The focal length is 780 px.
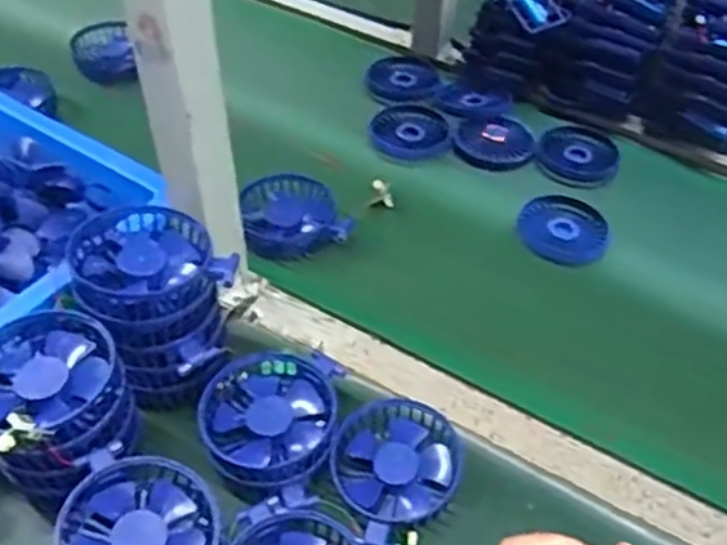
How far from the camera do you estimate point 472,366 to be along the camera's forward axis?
3.193ft

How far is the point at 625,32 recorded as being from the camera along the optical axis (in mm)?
832

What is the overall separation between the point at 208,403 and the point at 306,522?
4.14 inches

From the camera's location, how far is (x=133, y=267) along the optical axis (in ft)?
1.73

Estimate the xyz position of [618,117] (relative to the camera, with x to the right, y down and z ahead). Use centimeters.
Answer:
(28.4, -17.3, 84.8)

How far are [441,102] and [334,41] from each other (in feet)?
0.46

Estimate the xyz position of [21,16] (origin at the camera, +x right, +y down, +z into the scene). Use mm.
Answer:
(-678, -510, 1595)

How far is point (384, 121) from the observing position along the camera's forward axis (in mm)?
815

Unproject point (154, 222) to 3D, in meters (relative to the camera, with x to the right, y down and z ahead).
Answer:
(-0.147, -0.035, 0.557)

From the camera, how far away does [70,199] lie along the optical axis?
659 millimetres

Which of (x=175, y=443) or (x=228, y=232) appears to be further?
(x=228, y=232)

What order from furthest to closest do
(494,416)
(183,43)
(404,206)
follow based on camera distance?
(404,206) → (494,416) → (183,43)

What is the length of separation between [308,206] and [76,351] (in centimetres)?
27.0

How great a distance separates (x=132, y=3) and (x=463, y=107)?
1.452ft

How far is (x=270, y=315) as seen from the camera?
637 millimetres

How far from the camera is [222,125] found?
1.848ft

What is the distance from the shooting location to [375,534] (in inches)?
19.57

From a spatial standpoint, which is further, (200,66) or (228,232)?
(228,232)

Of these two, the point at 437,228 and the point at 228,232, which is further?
the point at 437,228

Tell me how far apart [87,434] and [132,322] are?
7.4 centimetres

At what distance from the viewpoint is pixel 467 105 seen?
2.824ft

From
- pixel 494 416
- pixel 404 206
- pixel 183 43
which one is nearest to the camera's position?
pixel 183 43

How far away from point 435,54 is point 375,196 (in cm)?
26.4
